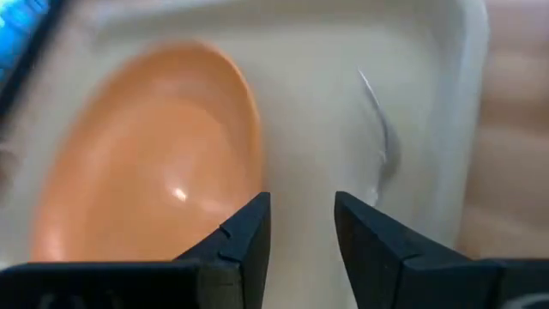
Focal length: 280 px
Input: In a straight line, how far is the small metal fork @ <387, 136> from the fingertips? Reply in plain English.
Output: Approximately 8.6cm.
